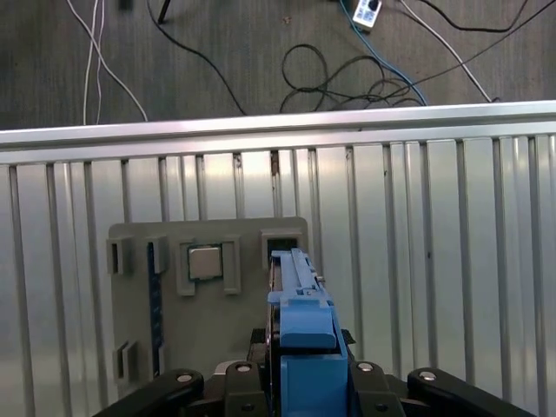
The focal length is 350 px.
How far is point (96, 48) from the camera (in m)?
1.201
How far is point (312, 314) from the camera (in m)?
0.121
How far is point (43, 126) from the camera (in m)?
1.203
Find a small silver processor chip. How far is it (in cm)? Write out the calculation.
Pixel: (206, 261)
Edge pixels: (204, 246), (206, 279)
Span in the image = √((206 − 204)² + (279 − 246)²) = 33 px
True span ≈ 3.4 cm
Depth = focal length × true span ÷ span in the image = 350 × 3.4 ÷ 33 = 36.1 cm
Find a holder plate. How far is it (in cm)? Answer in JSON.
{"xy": [139, 347], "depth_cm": 35.9}
